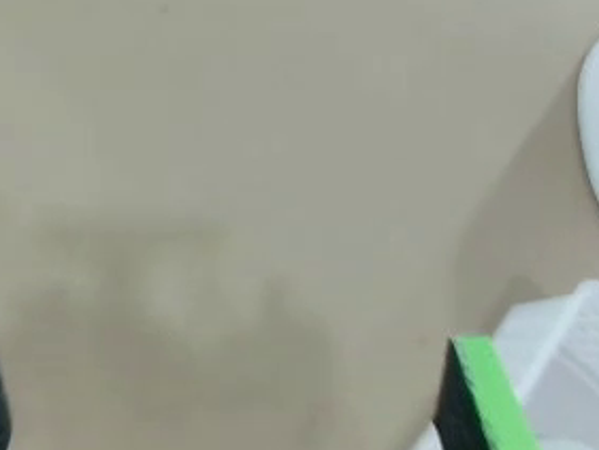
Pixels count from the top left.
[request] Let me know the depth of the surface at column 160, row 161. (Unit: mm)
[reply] 356 mm.
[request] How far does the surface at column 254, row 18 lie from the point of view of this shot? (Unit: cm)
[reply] 37 cm.
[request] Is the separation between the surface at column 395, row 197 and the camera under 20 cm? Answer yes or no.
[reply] No.
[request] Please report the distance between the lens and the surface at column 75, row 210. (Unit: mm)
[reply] 346 mm.
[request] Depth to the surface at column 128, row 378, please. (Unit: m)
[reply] 0.35 m.
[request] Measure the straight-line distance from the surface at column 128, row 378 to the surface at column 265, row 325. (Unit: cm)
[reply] 7 cm.
